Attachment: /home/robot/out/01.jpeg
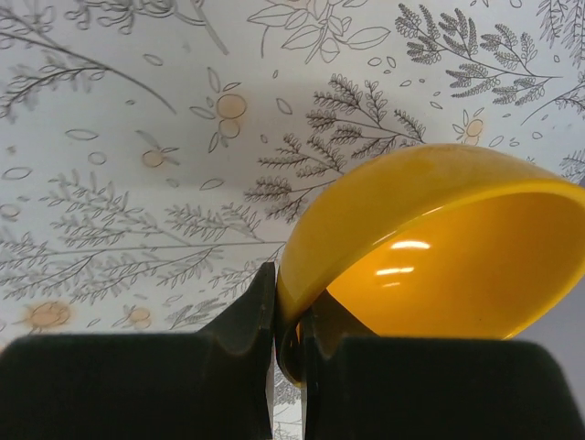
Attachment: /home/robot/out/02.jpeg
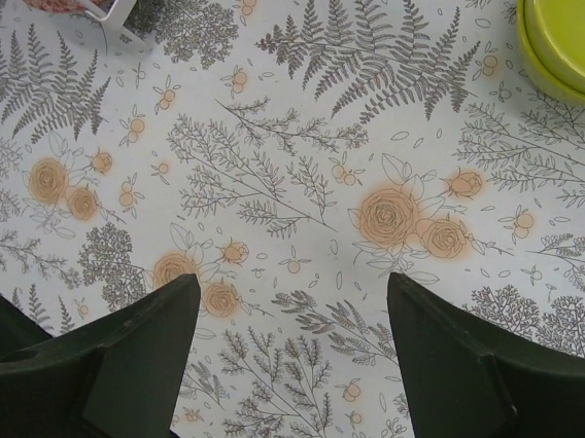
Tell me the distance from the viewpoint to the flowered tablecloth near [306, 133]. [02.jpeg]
Roughly 0.299 m

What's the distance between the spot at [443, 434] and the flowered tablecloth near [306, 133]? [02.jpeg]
Roughly 0.238 m

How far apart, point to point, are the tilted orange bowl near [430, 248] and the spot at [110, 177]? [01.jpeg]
Roughly 0.146 m

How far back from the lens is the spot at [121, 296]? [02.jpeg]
Roughly 0.332 m

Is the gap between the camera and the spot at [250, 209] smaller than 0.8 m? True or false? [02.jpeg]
True

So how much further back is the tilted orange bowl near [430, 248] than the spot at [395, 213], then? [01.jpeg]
Roughly 0.076 m

